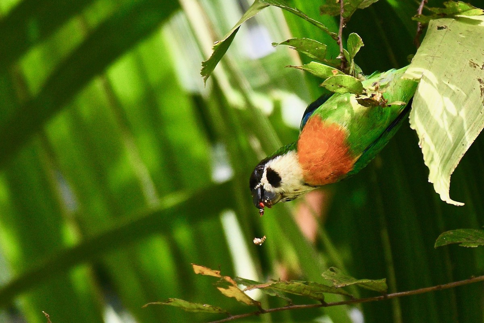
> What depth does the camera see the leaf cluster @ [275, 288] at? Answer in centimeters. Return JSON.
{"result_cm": 47.3}
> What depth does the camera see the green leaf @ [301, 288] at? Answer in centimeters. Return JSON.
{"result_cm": 46.5}
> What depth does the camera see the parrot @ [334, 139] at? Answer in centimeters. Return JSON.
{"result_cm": 53.5}
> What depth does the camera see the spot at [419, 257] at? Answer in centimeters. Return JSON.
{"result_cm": 60.1}
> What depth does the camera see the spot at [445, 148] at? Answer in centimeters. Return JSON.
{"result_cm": 40.8}
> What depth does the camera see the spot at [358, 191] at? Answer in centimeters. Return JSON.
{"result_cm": 61.5}
